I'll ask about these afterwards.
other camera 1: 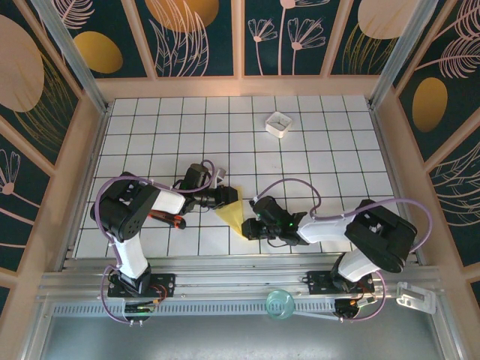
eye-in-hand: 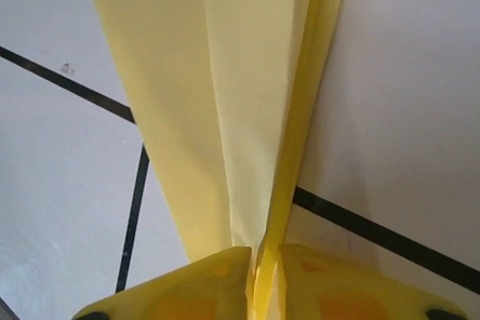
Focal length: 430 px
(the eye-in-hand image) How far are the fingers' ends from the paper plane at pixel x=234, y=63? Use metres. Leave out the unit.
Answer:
0.047
